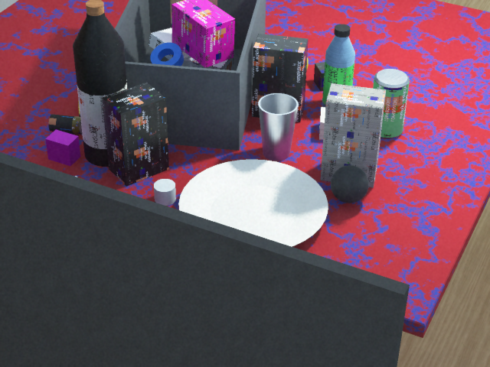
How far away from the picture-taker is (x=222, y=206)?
67.93 inches

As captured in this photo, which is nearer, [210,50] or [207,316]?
[207,316]

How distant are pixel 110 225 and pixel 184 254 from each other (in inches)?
4.59

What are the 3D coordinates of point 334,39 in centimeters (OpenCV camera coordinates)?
(17.1, -27.6, 189.0)

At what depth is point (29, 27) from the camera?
2235 millimetres

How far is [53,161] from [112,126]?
17.4 cm

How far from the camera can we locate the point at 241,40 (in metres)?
2.148

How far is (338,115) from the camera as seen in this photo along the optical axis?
1.701 meters

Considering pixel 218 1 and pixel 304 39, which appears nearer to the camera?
pixel 304 39

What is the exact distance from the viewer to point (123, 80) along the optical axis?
1.740 m

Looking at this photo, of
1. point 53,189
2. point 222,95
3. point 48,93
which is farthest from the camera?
point 48,93

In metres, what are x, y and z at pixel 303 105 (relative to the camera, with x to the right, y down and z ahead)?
(0.116, -0.156, 1.962)

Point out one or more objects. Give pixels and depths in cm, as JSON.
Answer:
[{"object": "box", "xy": [136, 133], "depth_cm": 172.2}]

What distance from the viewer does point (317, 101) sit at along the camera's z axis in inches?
78.90

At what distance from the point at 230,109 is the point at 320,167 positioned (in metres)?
0.198

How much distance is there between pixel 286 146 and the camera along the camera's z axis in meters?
1.823

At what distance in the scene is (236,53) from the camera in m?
2.149

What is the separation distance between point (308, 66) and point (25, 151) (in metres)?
0.635
